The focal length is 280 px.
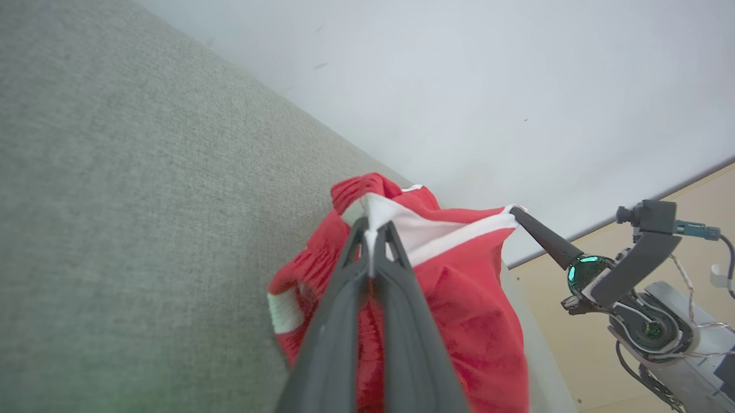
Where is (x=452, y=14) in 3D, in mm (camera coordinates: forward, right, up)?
(376, 119, 251)

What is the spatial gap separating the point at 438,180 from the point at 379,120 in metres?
0.264

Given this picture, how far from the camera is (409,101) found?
18.80 inches

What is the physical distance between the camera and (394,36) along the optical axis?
0.382 metres

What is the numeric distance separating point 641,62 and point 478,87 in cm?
36.3

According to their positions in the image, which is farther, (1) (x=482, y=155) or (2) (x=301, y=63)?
(1) (x=482, y=155)

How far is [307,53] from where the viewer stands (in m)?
0.373

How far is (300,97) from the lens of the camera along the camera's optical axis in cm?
42.4

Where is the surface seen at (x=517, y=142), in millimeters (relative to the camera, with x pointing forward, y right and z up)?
(635, 347, 127)

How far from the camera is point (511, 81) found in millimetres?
497

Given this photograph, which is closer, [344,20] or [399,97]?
[344,20]

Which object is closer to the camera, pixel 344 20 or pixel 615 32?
pixel 344 20

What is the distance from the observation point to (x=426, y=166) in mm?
631

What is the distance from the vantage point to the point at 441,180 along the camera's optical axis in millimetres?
692

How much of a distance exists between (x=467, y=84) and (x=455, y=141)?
13.4 cm

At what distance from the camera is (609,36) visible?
463 mm

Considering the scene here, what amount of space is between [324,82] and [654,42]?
625 millimetres
